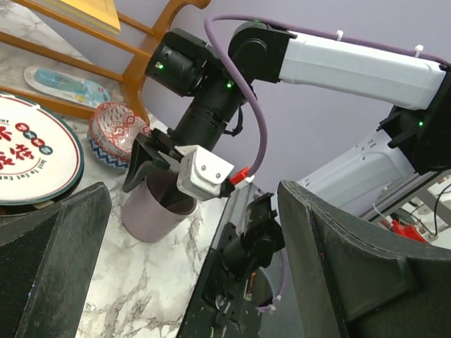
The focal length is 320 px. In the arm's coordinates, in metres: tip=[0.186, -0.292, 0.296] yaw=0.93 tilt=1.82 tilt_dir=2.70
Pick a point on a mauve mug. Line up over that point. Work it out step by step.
Mauve mug: pixel (146, 220)
Where the gripper would land: below the image
Offset right in the image ≈ 0.073 m
Offset up in the image ≈ 0.214 m
Image right, in the arm's axes = (cos(yaw), sin(yaw)) = (cos(0.93), sin(0.93)) = (0.598, 0.802)
Image up, in the arm's axes = (-sin(yaw), cos(yaw)) = (-0.802, 0.598)
Move = offset right × image right + offset up × image up = 0.073 × (0.598, 0.802) + 0.214 × (-0.802, 0.598) = (-0.128, 0.187) m
Goal = tip + move = (0.186, -0.292) + (-0.128, 0.187) = (0.058, -0.105) m
Distance to move = √((-0.128)² + 0.187²) = 0.227 m
Lined up to begin with (within 0.02 m)? 0.227 ≥ 0.02, so no
